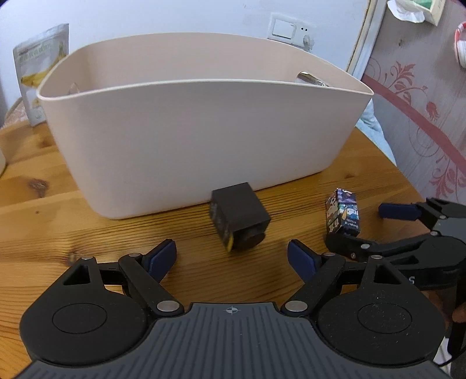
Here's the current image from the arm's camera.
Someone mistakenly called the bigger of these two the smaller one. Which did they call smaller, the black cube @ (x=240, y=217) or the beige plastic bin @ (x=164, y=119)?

the beige plastic bin

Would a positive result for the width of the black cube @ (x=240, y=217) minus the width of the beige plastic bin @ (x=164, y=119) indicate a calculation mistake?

yes

